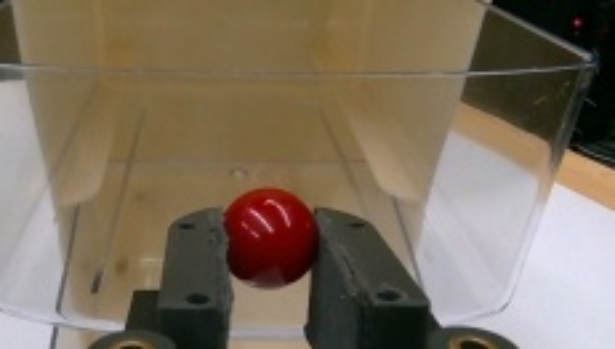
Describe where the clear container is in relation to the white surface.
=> The clear container is on the white surface.
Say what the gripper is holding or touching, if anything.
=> The gripper is holding a shiny red ball between its two jaws.
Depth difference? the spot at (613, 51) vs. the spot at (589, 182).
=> 160.0 centimeters
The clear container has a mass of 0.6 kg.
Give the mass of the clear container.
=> The clear container has a mass of 0.6 kg.
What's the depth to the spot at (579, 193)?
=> 43.2 centimeters
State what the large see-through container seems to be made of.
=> The container seems to be made of clear plastic.
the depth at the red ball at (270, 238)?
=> 9.7 centimeters
